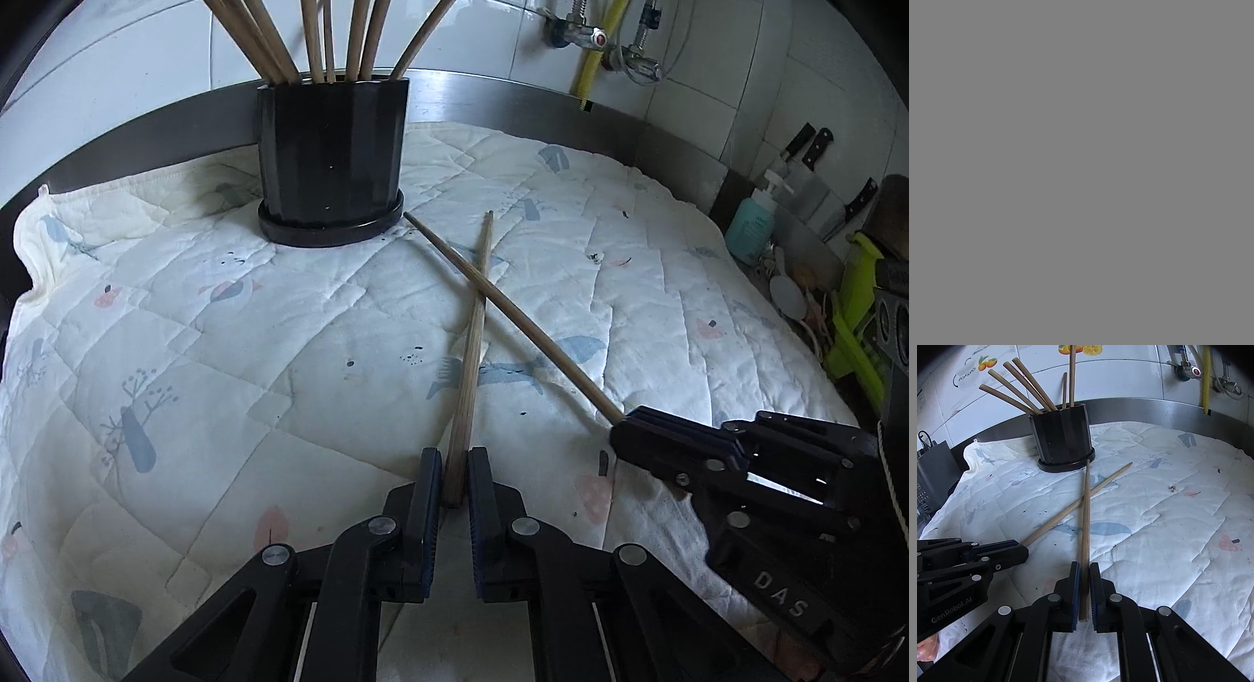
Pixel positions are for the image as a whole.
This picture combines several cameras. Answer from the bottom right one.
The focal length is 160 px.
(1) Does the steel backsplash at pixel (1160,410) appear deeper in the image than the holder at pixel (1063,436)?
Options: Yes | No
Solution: Yes
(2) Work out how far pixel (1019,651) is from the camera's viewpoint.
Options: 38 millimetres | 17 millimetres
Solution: 38 millimetres
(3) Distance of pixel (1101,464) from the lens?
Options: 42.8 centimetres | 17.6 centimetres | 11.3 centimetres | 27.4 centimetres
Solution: 27.4 centimetres
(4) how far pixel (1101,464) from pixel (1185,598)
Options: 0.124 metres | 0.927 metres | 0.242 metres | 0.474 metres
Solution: 0.242 metres
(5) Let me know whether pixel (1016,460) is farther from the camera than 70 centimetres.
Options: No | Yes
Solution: No
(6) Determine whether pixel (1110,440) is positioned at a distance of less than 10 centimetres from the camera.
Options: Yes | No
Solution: No
